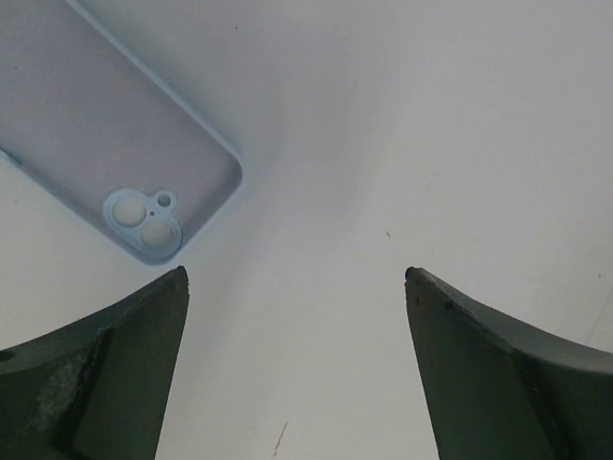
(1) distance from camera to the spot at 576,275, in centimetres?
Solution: 27.4
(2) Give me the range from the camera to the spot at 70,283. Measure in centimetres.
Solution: 21.1
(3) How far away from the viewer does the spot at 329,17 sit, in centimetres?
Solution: 20.5
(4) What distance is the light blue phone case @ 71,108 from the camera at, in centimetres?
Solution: 19.2
